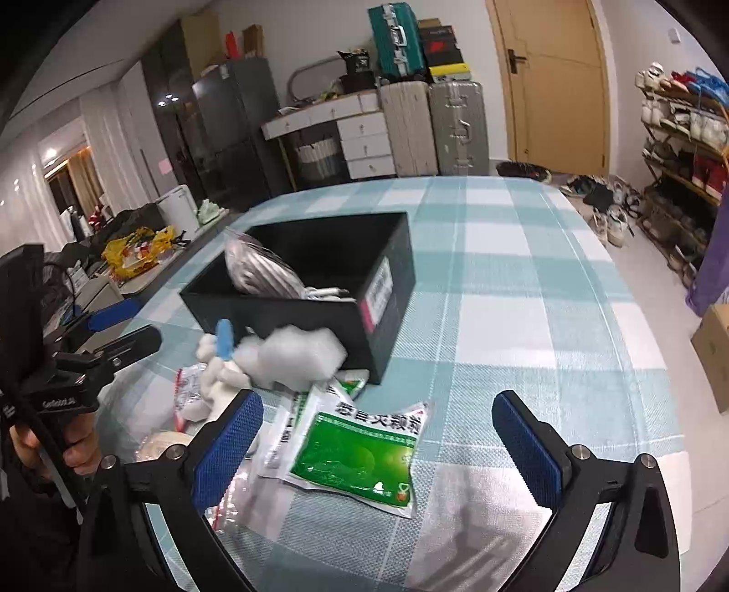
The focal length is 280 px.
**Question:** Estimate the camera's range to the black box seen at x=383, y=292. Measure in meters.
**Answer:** 0.180 m

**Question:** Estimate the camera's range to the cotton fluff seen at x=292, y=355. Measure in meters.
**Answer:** 0.160 m

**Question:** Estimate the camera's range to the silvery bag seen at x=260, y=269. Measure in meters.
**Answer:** 0.196 m

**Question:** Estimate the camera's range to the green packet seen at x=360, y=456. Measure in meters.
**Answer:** 0.135 m

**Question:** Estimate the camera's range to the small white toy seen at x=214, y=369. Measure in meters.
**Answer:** 0.166 m

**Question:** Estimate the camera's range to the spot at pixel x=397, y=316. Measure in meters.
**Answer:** 0.213 m

